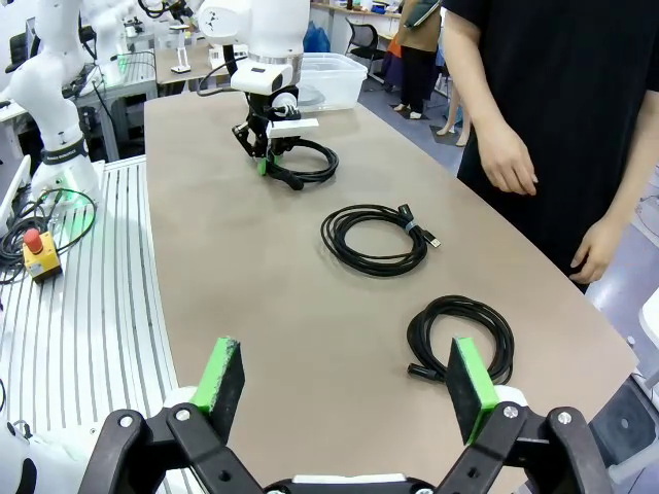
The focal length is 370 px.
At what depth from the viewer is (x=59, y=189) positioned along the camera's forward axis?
0.754 metres

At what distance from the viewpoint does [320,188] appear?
0.663m

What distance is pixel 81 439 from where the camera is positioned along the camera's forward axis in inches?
15.81

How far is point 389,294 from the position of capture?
1.606 feet

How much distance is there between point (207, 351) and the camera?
0.401 m

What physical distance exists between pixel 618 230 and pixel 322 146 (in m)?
0.583

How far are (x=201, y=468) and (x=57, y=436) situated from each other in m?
0.539

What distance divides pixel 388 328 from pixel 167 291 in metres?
0.290

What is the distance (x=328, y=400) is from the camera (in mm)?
372

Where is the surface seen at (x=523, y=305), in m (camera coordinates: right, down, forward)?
(0.283, 0.071, 0.495)

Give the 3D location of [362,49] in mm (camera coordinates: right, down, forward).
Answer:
(373, -2393, 3849)

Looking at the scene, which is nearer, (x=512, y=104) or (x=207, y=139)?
(x=512, y=104)

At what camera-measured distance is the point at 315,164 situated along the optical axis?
726mm

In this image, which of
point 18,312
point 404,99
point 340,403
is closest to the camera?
point 340,403

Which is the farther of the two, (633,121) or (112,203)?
(112,203)

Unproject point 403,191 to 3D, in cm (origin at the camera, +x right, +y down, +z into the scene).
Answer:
(13.5, -12.1, 67.9)

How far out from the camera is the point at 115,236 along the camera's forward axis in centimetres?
74.0

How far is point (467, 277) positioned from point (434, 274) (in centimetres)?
5.4

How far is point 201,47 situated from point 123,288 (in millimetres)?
1932

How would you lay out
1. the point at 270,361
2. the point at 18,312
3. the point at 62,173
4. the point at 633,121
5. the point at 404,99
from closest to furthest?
the point at 270,361 → the point at 633,121 → the point at 18,312 → the point at 62,173 → the point at 404,99

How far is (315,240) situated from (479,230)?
0.289m

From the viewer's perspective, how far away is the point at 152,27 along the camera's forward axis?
2032mm

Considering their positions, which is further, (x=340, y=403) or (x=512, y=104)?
(x=512, y=104)
